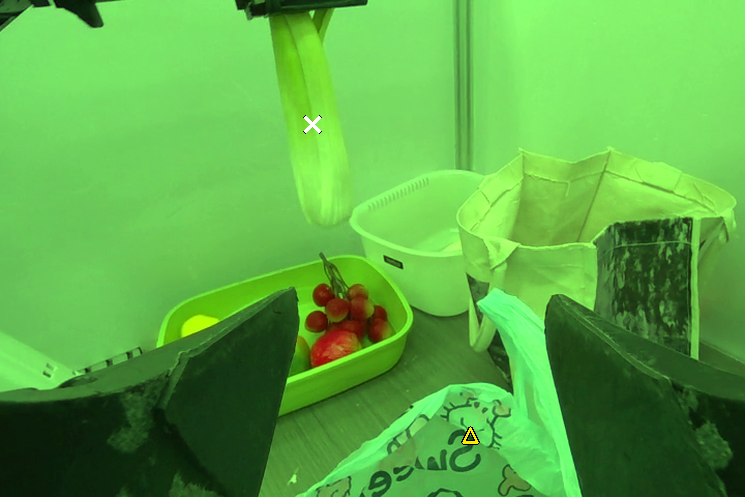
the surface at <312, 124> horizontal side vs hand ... Left
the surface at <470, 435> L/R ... Right
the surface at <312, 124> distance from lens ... 401 mm
